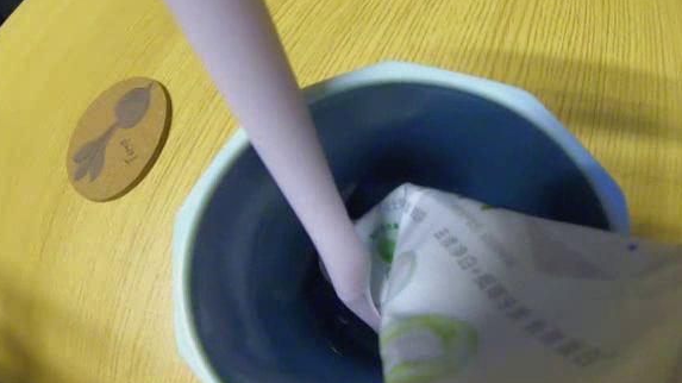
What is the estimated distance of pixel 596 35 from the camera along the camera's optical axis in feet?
0.557

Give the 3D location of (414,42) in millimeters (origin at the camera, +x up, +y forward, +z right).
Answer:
(91, 188, 36)

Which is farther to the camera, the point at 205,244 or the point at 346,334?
the point at 346,334

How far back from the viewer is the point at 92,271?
18.6 cm

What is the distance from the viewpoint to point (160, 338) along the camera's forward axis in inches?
6.58

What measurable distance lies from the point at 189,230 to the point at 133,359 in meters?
0.157

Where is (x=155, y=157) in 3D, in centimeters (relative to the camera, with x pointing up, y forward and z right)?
(2.2, 19.5, -10.4)

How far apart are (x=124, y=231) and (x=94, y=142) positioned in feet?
0.245

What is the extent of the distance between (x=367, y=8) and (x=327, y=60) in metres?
0.048

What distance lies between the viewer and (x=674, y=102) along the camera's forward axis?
0.149 metres

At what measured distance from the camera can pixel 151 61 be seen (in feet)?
0.727

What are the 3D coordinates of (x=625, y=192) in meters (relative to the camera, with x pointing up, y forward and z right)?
(0.001, 0.143, 0.132)

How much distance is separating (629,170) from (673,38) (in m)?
0.131

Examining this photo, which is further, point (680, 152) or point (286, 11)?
point (286, 11)

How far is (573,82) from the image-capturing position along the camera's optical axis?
16.4 centimetres

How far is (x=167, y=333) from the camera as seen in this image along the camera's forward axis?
0.167 metres

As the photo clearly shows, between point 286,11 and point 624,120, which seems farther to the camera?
point 286,11

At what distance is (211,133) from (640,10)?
286 millimetres

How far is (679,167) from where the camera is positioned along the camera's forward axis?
0.456ft

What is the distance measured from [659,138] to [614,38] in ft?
0.253

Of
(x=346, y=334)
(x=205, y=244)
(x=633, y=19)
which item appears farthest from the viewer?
(x=633, y=19)

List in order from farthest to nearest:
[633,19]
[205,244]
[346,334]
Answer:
[633,19] → [346,334] → [205,244]

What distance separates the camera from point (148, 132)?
19.9cm
